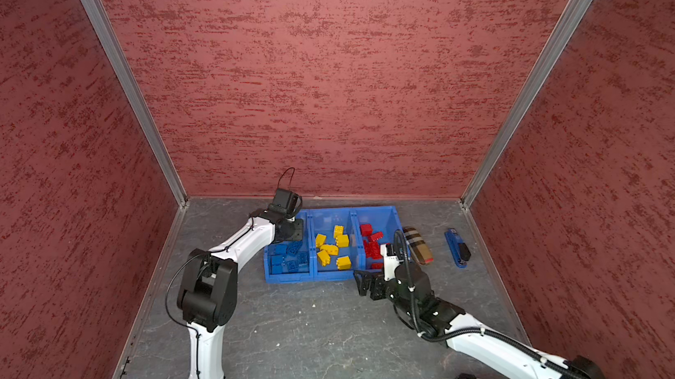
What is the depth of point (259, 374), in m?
0.819
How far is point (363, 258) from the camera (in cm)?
93.7
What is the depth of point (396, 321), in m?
0.916
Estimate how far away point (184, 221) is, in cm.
118.2
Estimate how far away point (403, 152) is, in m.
1.093
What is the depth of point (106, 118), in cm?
81.7
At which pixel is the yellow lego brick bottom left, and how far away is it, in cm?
(344, 263), 100.8 cm
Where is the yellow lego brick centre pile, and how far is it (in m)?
(342, 240), 1.065 m
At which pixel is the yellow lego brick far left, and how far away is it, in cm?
(331, 249), 105.2 cm
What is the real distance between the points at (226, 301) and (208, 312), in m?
0.038
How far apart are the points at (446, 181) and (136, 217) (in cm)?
114.5
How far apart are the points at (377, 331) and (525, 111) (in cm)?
82.8
